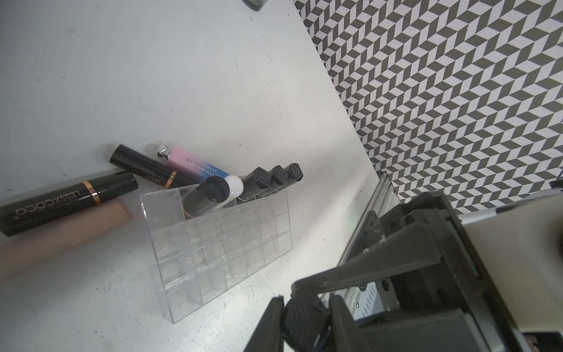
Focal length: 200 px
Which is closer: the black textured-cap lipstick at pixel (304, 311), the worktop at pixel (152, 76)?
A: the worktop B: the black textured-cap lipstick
B
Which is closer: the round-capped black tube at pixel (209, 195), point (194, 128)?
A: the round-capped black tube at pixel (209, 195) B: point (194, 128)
A
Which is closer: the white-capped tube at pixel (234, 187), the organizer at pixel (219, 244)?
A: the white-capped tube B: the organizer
A
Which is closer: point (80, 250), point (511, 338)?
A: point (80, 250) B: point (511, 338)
B
